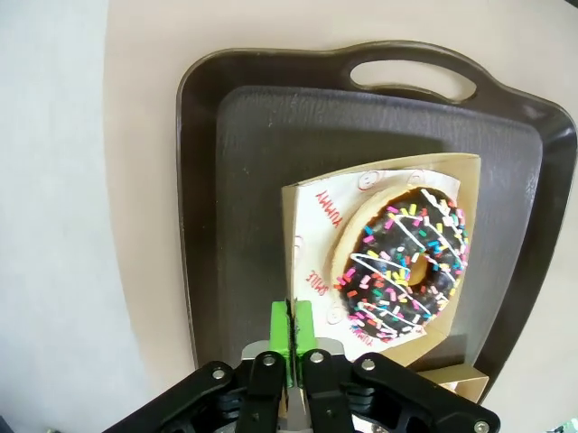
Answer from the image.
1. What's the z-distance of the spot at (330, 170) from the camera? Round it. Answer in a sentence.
The distance from the camera to the spot at (330, 170) is 0.21 m.
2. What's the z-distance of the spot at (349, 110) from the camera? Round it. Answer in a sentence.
The distance from the camera to the spot at (349, 110) is 0.20 m.
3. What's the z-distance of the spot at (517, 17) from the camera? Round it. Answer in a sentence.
The distance from the camera to the spot at (517, 17) is 0.17 m.
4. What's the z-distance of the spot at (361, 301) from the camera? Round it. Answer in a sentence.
The distance from the camera to the spot at (361, 301) is 0.16 m.
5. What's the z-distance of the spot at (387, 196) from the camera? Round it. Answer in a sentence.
The distance from the camera to the spot at (387, 196) is 0.15 m.
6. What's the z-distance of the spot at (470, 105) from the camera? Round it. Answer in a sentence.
The distance from the camera to the spot at (470, 105) is 0.19 m.
